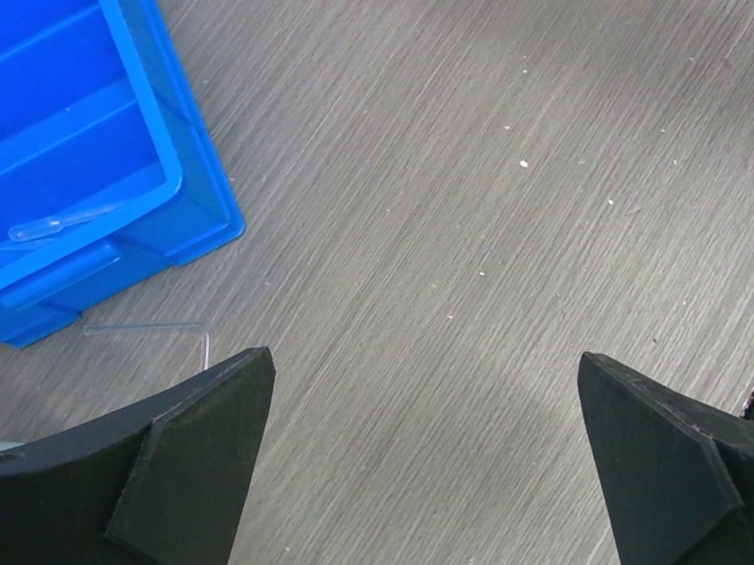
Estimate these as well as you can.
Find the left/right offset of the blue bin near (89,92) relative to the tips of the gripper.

26.3 cm left

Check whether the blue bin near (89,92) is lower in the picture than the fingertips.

no

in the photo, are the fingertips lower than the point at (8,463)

no

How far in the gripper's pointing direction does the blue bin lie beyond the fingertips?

30.0 cm

